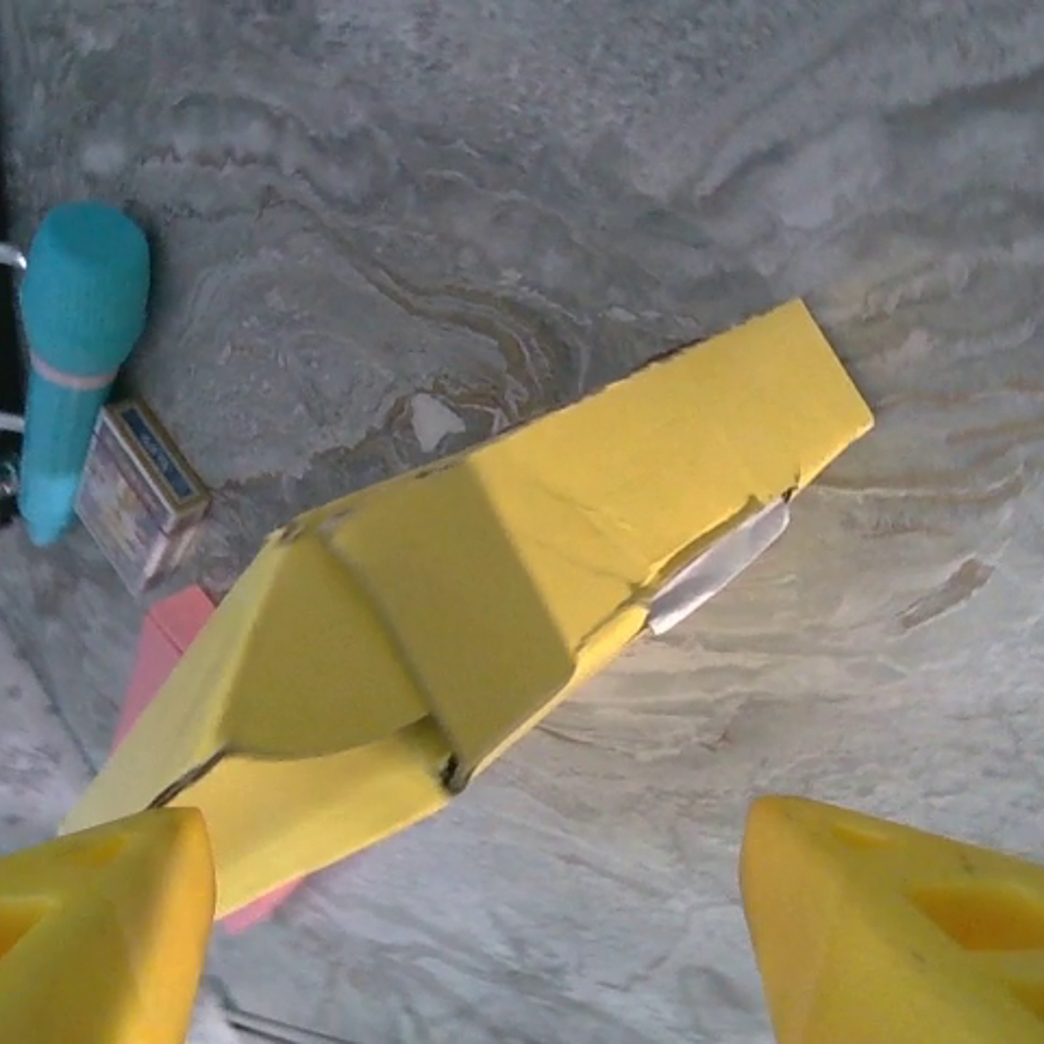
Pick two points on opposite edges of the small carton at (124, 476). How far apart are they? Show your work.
Physical size ≈ 7.1 cm
Edges: (93, 431), (182, 560)
Size in the image = sqrt((182 - 93)^2 + (560 - 431)^2) = 157 px
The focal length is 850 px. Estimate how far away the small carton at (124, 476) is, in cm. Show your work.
Distance = focal length * physical size / size in the image = 850 * 7.1 / 157 = 38.4 cm
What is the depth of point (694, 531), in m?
0.129
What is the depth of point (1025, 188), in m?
0.148
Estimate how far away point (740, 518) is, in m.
0.138
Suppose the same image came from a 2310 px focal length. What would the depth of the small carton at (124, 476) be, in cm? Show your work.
Distance = focal length * physical size / size in the image = 2310 * 7.1 / 157 = 104.5 cm
